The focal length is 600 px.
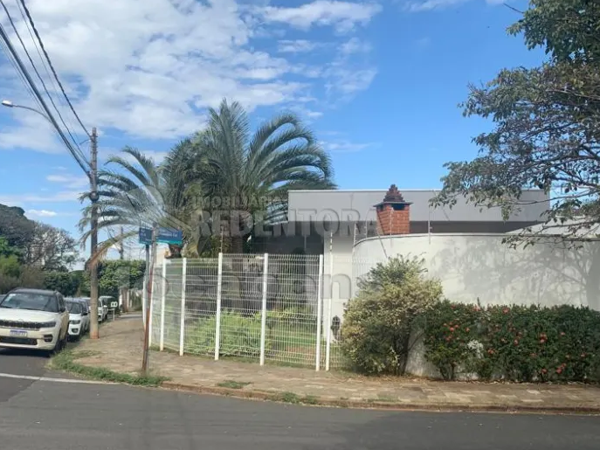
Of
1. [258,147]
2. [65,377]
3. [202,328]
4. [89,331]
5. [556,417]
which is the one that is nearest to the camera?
[556,417]

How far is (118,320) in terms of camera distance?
3393cm

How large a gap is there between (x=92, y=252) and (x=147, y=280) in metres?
7.54

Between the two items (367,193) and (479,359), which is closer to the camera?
(479,359)

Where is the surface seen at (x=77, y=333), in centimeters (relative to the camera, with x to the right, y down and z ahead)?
(-752, 366, 1969)

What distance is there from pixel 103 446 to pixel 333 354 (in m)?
7.12

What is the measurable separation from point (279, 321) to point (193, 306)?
8.29 ft

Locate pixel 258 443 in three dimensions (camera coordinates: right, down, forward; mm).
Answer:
(-484, 2512, 6839)

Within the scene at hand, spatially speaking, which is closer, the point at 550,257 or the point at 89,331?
the point at 550,257

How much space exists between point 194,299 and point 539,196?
10867 millimetres

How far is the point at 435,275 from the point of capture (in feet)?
40.5

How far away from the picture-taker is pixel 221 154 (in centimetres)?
1802

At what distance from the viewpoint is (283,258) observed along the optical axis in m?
12.8

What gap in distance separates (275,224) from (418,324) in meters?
8.47

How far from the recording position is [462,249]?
12.3 metres

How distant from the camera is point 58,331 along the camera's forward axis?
585 inches

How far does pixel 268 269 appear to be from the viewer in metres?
12.9

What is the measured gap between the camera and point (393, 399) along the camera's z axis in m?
9.85

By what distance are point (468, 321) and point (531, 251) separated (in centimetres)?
196

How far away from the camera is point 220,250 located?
17850 millimetres

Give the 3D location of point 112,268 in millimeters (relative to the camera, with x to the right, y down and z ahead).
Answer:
(-18833, 4379, 58927)

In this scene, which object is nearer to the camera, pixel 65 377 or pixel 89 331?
pixel 65 377

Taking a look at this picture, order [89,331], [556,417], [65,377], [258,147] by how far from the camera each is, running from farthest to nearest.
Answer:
[89,331] > [258,147] > [65,377] > [556,417]
